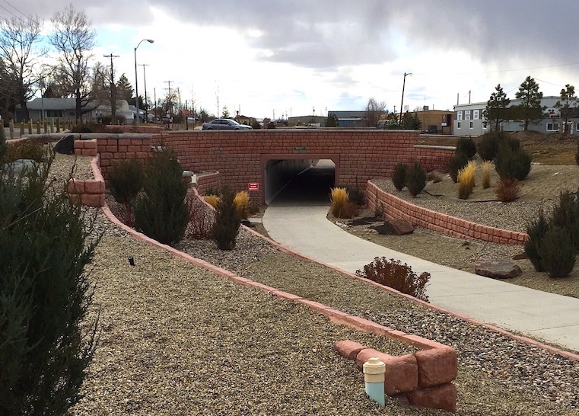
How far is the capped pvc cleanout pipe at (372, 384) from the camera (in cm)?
457.4
